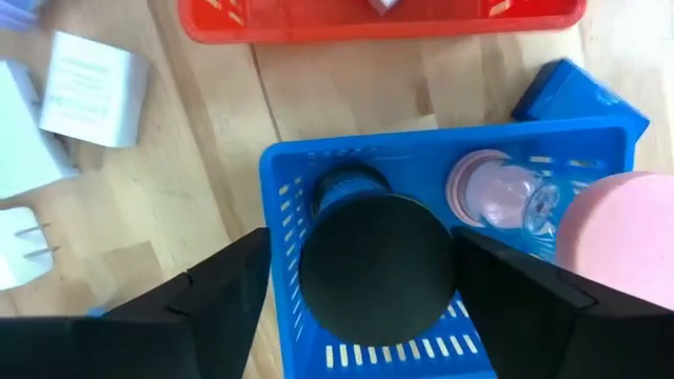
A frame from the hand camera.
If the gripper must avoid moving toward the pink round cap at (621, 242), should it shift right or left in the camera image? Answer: left
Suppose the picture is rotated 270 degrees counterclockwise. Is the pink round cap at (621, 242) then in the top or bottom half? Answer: bottom
